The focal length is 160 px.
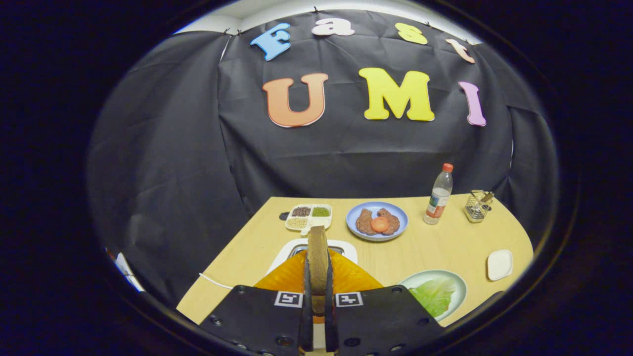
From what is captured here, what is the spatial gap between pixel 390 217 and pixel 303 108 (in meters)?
0.652

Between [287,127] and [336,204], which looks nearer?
[336,204]

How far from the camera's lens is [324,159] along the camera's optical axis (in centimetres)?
75.7

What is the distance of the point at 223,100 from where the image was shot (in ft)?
2.061

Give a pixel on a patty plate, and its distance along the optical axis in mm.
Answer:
(401,217), 481 mm

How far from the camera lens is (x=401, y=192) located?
0.751 meters

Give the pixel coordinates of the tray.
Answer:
(460,282)

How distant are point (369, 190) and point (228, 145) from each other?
79.1cm

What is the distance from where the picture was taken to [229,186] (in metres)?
0.779

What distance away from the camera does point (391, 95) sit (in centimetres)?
58.5

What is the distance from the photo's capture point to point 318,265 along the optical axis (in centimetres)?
10.4

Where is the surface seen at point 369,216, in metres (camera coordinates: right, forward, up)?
(0.163, 0.515, -0.140)

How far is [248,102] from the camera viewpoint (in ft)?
2.158

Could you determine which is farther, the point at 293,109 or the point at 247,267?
the point at 293,109

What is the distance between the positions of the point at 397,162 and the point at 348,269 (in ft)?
2.334

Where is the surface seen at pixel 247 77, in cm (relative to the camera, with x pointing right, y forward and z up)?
(-39.7, 60.2, 63.9)

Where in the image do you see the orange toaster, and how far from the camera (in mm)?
[344,250], 215 mm

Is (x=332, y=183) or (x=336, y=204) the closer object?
(x=336, y=204)

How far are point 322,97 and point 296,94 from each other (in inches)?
4.92

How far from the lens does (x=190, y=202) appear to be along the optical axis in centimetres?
54.6

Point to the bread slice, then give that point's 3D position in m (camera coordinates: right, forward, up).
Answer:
(318, 257), at (-0.002, 0.112, -0.070)
